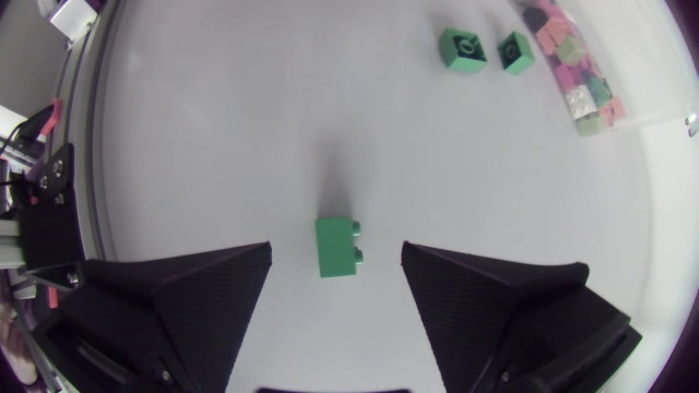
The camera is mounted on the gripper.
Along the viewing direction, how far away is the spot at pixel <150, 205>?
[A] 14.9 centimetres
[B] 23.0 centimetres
[A] 14.9 centimetres
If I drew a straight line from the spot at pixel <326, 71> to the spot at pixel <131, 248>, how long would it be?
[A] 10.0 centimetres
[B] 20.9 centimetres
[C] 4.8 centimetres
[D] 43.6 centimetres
[B] 20.9 centimetres
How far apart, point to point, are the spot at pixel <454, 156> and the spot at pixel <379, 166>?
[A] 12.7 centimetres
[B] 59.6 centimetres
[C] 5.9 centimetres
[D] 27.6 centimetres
[C] 5.9 centimetres
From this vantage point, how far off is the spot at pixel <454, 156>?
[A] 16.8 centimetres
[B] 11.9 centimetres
[A] 16.8 centimetres
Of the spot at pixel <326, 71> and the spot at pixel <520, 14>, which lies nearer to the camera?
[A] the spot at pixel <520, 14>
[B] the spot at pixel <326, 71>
[B] the spot at pixel <326, 71>
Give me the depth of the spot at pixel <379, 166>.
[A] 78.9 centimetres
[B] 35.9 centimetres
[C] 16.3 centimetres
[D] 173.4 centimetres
[C] 16.3 centimetres
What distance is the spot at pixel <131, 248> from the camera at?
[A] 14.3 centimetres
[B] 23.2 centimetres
[A] 14.3 centimetres
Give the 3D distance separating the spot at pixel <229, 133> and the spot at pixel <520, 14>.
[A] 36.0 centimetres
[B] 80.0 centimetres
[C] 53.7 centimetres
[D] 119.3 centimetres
[A] 36.0 centimetres
